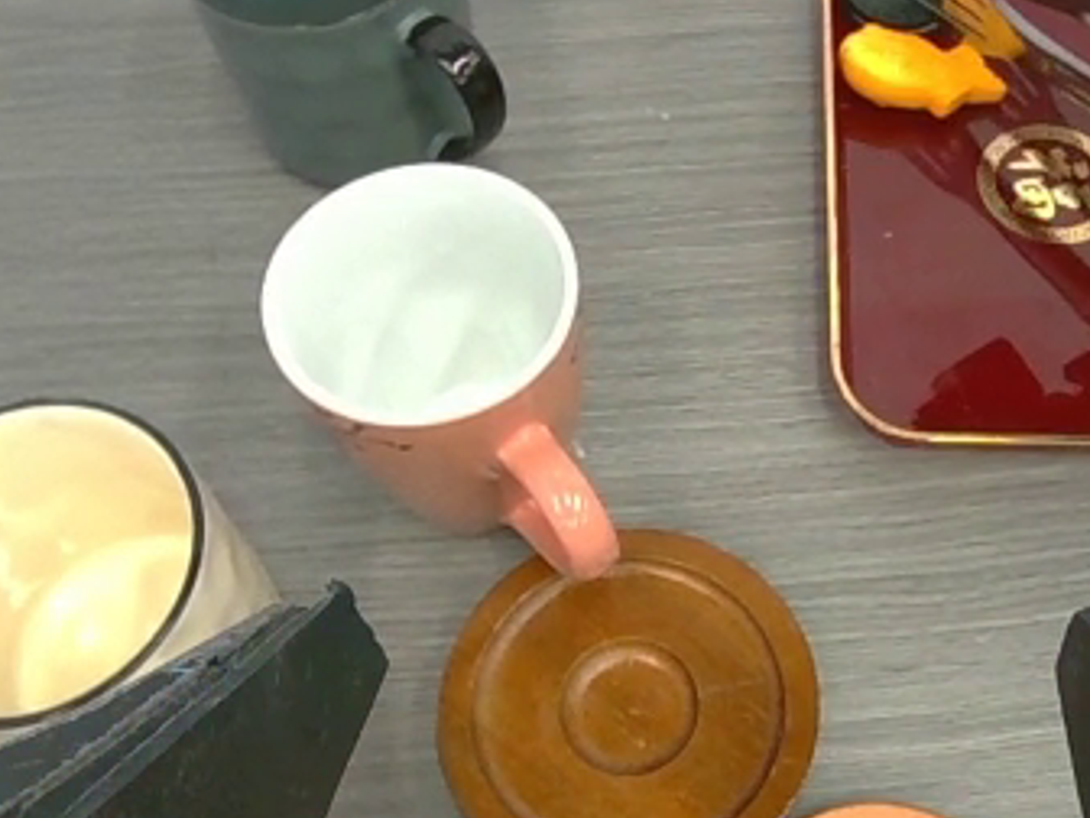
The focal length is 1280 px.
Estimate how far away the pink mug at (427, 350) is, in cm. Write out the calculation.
Physical size: about 10.7 cm
Edge pixels: (400, 166), (454, 529)
Size in the image = sqrt((454 - 400)^2 + (529 - 166)^2) = 367 px
Depth = focal length * physical size / size in the image = 1280 * 10.7 / 367 = 37.3 cm
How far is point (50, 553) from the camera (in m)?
0.360
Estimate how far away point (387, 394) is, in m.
0.385
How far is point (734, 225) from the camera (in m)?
0.464
